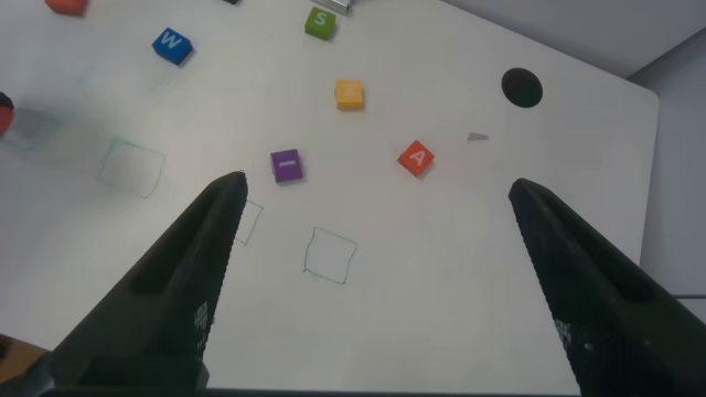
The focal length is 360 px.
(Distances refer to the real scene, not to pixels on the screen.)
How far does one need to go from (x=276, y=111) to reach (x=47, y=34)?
26.6 centimetres

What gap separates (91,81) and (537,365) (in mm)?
583

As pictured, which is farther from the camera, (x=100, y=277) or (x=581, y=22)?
(x=581, y=22)

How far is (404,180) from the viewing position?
0.419 m

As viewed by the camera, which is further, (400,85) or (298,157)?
(400,85)

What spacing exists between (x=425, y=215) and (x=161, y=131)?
0.307 m

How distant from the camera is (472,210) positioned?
423 millimetres

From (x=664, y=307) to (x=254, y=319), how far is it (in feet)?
1.115

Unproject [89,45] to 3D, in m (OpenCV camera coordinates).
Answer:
(-0.294, -0.177, 0.400)

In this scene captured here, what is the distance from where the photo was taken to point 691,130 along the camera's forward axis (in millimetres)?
445

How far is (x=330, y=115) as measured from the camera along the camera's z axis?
424mm

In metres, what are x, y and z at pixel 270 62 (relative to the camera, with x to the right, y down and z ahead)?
(-0.095, -0.168, 0.428)

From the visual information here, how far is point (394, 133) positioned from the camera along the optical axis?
43.0 centimetres

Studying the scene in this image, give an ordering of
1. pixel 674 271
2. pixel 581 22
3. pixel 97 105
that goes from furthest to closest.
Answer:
1. pixel 581 22
2. pixel 674 271
3. pixel 97 105

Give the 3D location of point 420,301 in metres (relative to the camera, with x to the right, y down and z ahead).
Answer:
(0.077, 0.107, 0.388)

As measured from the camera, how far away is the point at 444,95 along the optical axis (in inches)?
17.84

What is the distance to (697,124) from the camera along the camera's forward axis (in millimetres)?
440

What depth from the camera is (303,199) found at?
1.297 ft

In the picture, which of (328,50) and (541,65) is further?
(541,65)

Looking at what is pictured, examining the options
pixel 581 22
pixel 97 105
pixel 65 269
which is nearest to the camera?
pixel 65 269

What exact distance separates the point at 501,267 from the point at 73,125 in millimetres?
496

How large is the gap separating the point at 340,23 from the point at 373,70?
0.076 m

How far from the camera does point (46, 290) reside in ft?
1.104
